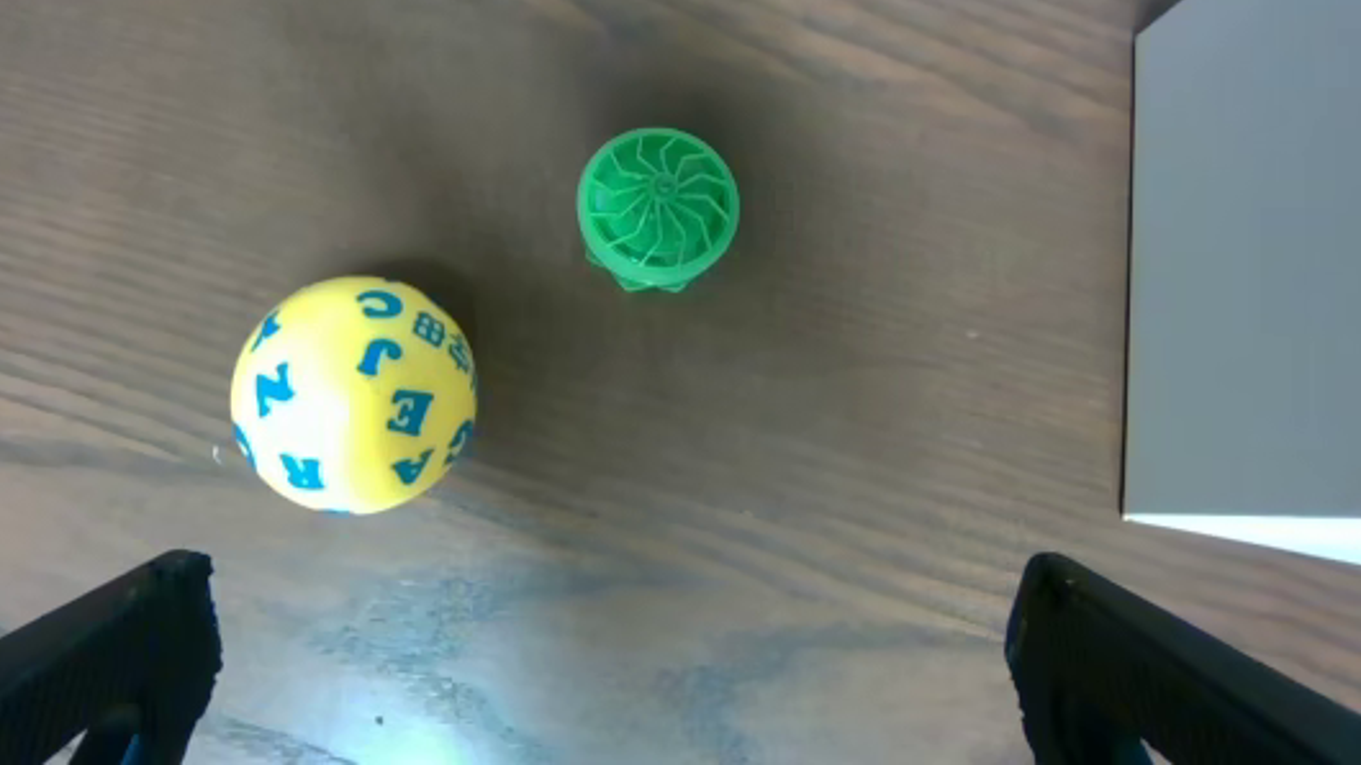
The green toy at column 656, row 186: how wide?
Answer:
around 5.0 centimeters
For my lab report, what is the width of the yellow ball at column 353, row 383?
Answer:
around 6.2 centimeters
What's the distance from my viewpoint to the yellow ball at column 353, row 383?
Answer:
around 20.6 centimeters
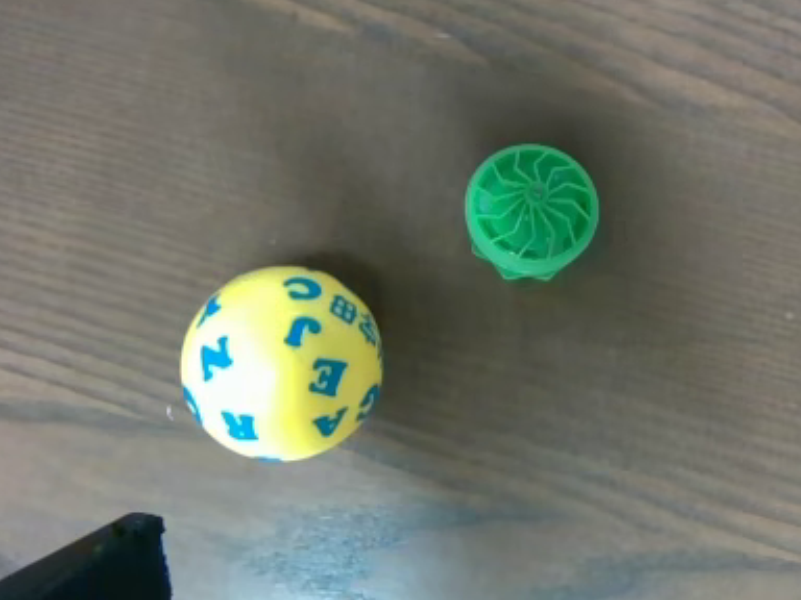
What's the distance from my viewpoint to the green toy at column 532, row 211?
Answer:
around 25.7 centimeters
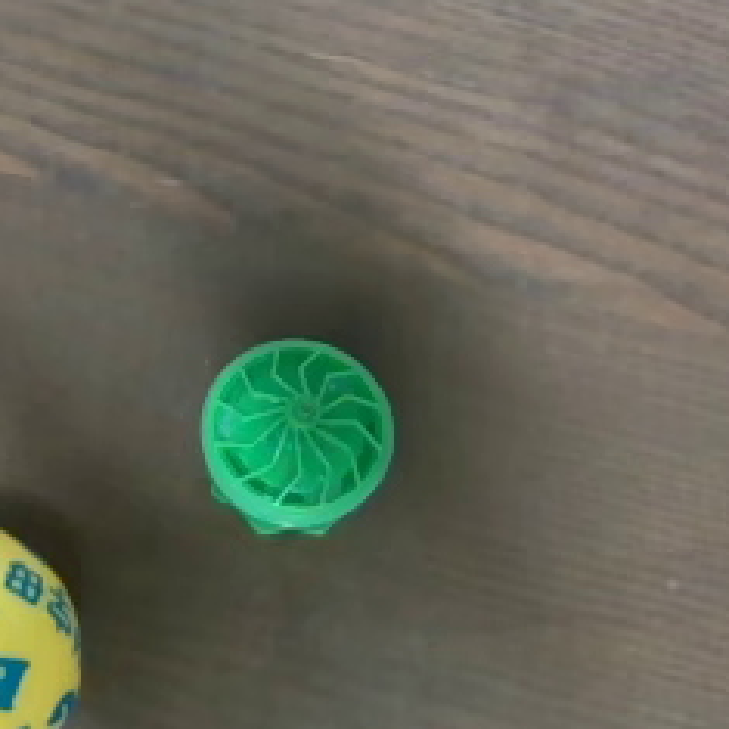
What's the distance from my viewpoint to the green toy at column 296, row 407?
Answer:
around 26.7 centimeters
